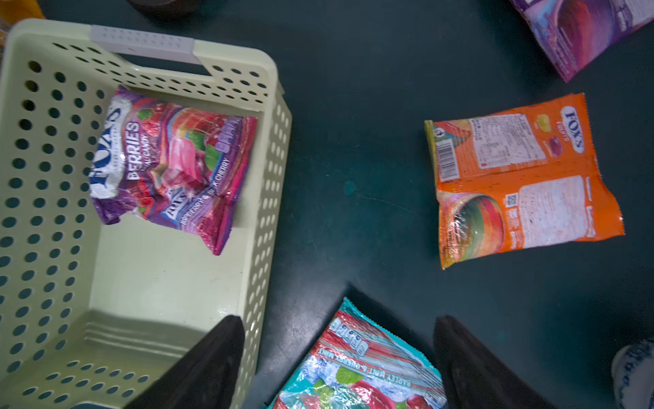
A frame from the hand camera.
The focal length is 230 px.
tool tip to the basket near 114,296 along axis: 11.4 cm.
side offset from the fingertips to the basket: Left by 24.0 cm.
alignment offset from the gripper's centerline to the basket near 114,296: Left by 24.0 cm, down by 11.0 cm.
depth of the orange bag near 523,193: 22.1 cm.
